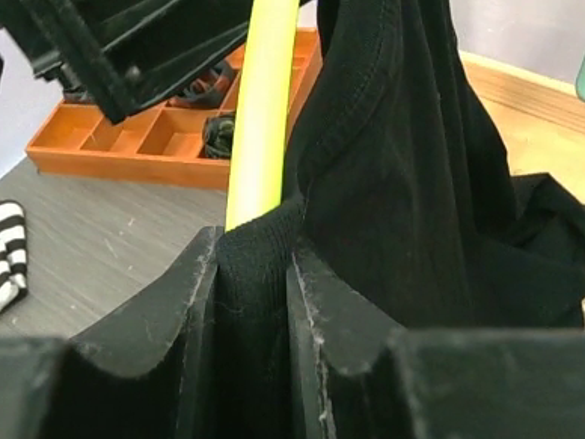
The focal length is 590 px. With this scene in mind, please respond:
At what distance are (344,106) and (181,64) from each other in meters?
0.057

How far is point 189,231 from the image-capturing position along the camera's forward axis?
0.675 m

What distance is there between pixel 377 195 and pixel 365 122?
0.025m

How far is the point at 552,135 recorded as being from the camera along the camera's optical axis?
650 millimetres

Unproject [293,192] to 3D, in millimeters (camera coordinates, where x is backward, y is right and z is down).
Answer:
(-133, 0, -6)

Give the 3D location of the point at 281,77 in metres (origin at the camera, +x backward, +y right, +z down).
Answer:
(-0.131, -0.003, -0.032)

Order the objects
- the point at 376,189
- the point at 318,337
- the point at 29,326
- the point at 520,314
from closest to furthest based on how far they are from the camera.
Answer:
the point at 318,337 < the point at 376,189 < the point at 520,314 < the point at 29,326

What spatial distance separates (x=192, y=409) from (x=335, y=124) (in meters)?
0.099

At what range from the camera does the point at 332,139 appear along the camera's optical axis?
0.517ft

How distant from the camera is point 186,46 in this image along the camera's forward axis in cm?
18.2

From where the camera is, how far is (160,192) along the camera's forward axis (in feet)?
2.375

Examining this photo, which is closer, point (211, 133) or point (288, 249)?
point (288, 249)

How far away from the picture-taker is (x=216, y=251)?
122 mm

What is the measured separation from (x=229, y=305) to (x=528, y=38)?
26.17 inches

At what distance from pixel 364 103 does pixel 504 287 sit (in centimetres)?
25.2

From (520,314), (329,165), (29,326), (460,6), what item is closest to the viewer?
(329,165)

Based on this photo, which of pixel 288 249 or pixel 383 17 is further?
pixel 383 17

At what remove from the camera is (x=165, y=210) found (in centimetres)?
70.3

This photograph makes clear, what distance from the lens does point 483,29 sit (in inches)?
27.46

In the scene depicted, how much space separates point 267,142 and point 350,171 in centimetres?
4.8

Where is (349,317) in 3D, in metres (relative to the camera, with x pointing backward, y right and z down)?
(-0.090, 0.008, 0.014)

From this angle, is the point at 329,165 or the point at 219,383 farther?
the point at 329,165

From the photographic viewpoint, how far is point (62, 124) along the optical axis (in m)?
0.793
